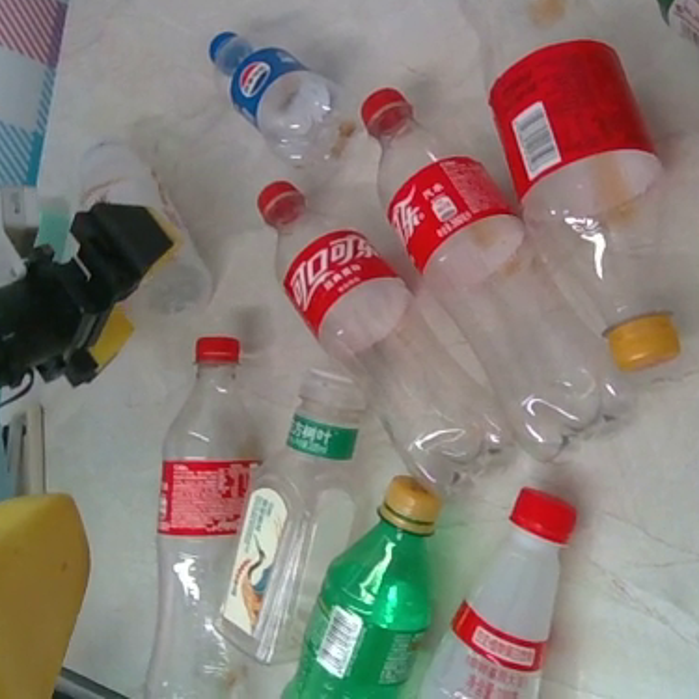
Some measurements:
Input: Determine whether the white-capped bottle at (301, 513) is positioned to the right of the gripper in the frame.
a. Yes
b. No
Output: b.
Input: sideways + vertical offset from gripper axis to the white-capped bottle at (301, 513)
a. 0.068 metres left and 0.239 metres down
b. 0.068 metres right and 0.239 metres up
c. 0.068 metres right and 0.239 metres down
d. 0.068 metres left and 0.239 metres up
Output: a.
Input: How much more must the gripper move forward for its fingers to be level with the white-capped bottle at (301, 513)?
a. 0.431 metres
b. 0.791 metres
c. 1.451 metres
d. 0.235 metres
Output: d.
